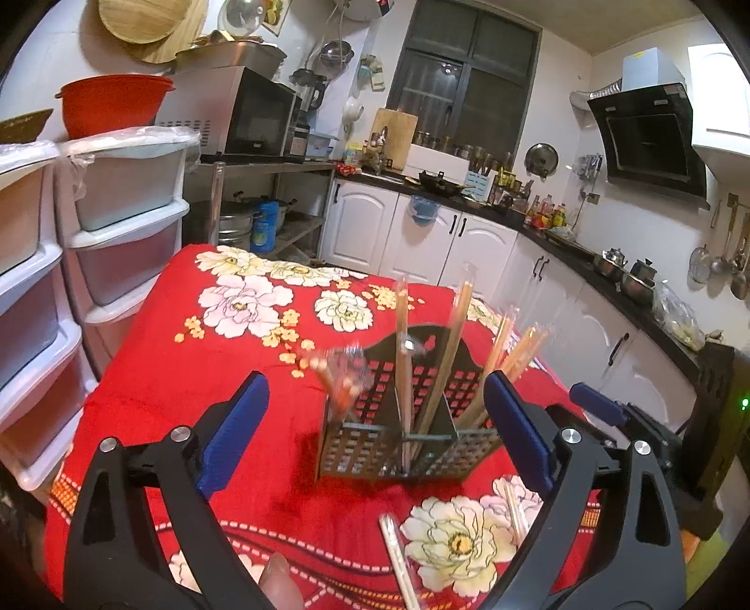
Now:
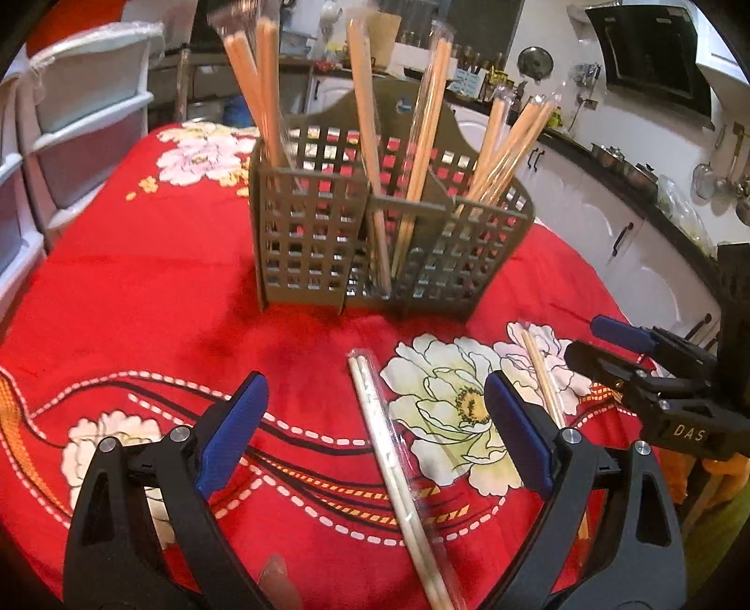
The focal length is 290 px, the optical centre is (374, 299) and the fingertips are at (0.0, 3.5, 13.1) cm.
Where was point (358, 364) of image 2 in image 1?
[385, 522]
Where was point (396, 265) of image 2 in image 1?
[414, 452]
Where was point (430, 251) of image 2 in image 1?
[438, 455]
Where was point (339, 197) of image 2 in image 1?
[381, 438]
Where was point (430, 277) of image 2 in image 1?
[437, 465]
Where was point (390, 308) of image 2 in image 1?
[408, 480]
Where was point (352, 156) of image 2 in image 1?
[386, 377]
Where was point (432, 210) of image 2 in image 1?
[442, 439]
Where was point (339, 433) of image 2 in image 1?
[373, 563]
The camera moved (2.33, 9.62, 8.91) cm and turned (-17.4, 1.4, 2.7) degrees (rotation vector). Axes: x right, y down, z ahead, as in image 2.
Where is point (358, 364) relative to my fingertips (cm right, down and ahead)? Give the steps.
In image 1: (385, 522)
Lens distortion: too large to triangulate
Depth by eye ≈ 18.0 cm
Right of the camera = (x - centre x) × depth / focal length = (358 - 374) × 18.0 / 290 = -1.0 cm
Down from the camera = (y - centre y) × depth / focal length = (364 - 299) × 18.0 / 290 = 4.0 cm
From the fingertips = (right, down, depth) - fingertips = (-1.0, 4.0, 18.0) - (0.0, 3.5, 13.1) = (-1.0, 0.5, 4.9) cm
Between the fingers? no
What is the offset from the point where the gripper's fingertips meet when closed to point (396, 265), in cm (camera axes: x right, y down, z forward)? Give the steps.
In image 1: (414, 452)
Lens distortion: too large to triangulate
Depth by eye ≈ 19.7 cm
Right of the camera = (x - centre x) × depth / focal length = (396 - 374) × 19.7 / 290 = 1.5 cm
Down from the camera = (y - centre y) × depth / focal length = (265 - 299) × 19.7 / 290 = -2.3 cm
From the fingertips = (right, down, depth) - fingertips = (1.5, -2.3, 19.7) - (0.0, 3.5, 13.1) = (1.5, -5.8, 6.6) cm
Between the fingers? no
